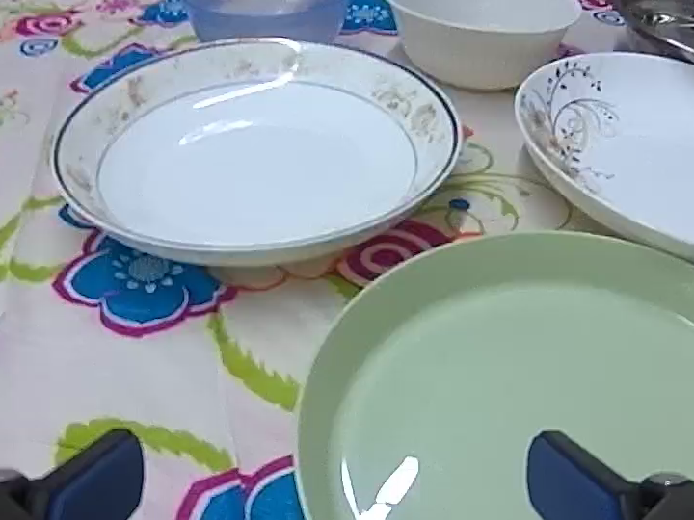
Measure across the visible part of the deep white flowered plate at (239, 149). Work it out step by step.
Real size: about 17.3 cm
Edges: (52, 152), (457, 152)
Size in the image = 457 - 52 = 405 px
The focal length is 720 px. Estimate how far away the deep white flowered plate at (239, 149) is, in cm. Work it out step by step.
Distance from the camera = focal length * real size / size in the image = 720 * 17.3 / 405 = 30.8 cm
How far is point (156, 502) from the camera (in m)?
0.198
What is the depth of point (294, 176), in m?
0.324
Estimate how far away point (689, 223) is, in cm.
30.2
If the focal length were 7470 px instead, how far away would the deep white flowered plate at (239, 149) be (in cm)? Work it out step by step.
Distance from the camera = focal length * real size / size in the image = 7470 * 17.3 / 405 = 319.1 cm
